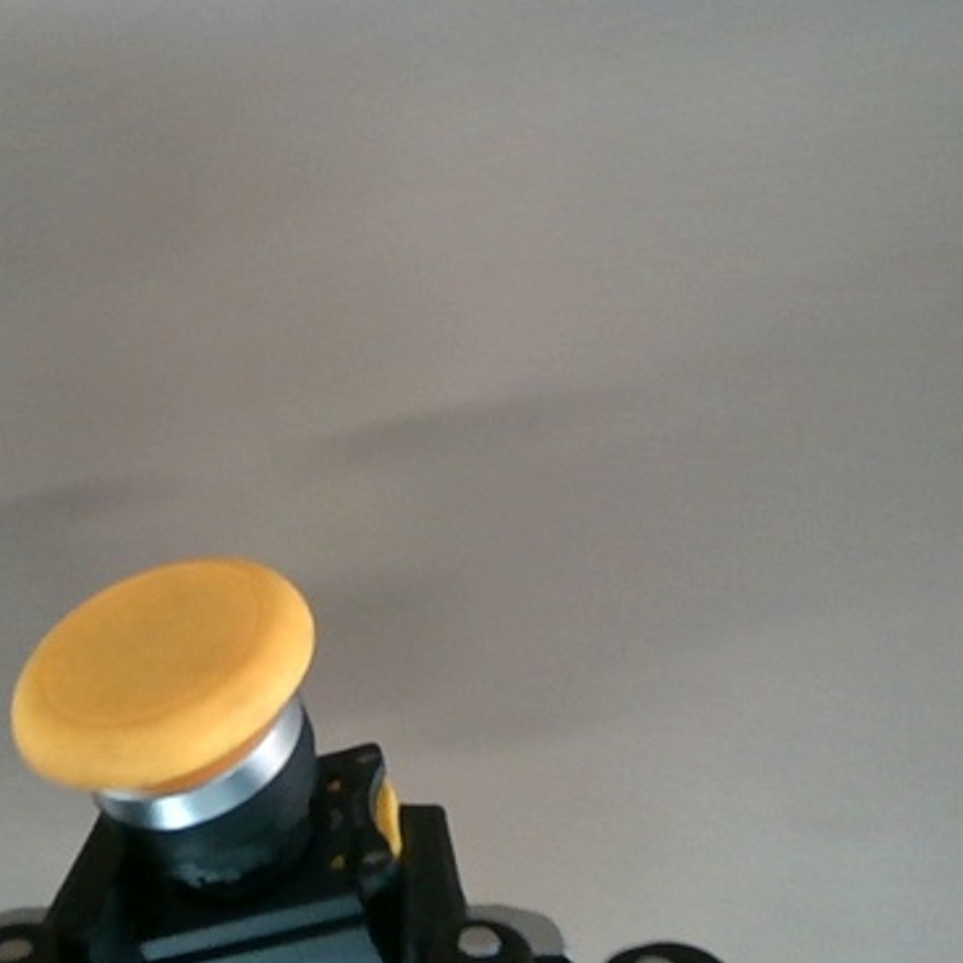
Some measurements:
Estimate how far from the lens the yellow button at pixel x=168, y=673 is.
~12.4 cm

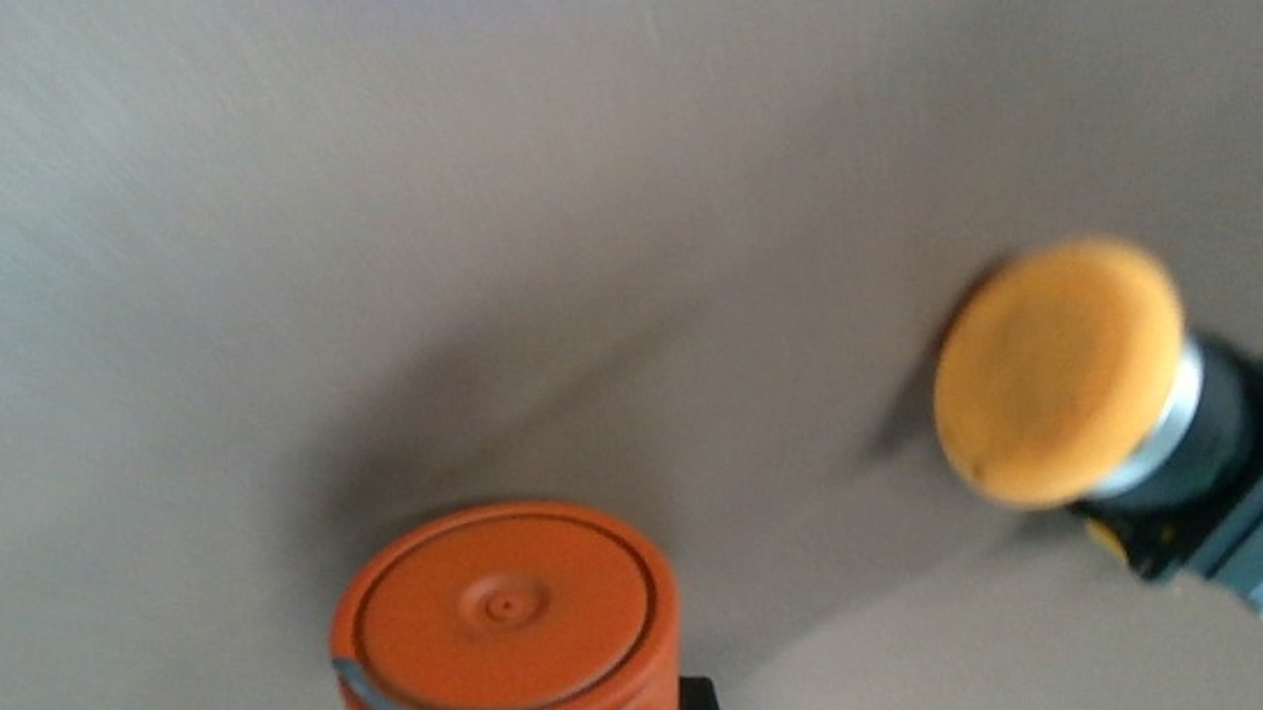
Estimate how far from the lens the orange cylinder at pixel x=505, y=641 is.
~11.3 cm

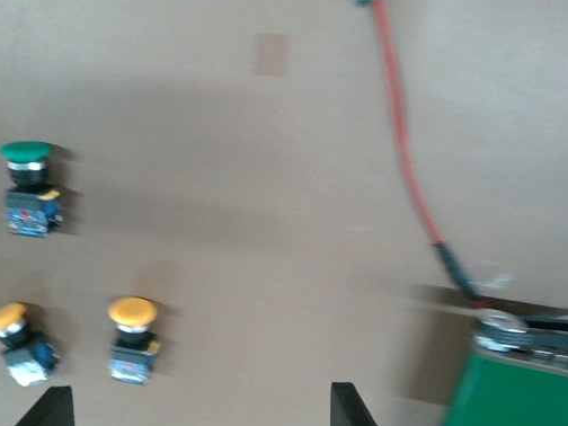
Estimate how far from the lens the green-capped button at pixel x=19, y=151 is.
~35.6 cm

